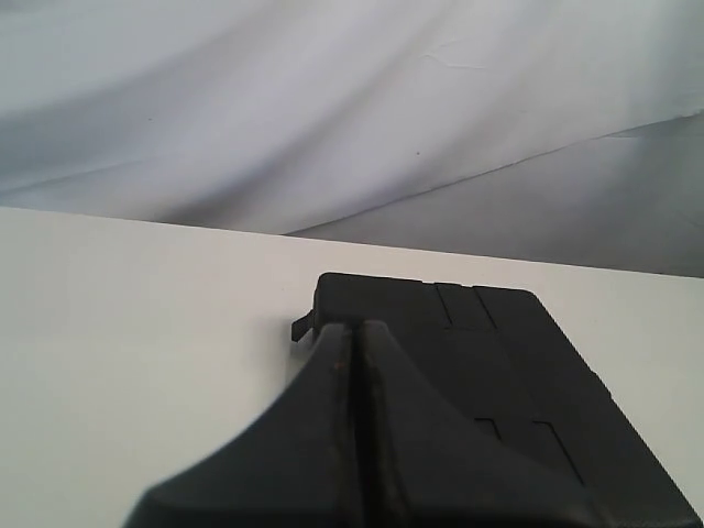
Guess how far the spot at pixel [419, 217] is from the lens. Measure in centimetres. approximately 100.3 centimetres
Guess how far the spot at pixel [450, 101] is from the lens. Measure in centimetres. approximately 88.5 centimetres
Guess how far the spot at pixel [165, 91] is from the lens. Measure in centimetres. approximately 79.0 centimetres
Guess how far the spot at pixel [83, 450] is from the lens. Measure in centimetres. approximately 36.5 centimetres
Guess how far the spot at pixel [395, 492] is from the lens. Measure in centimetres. approximately 5.7 centimetres
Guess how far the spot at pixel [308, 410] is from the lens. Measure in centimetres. approximately 8.0 centimetres
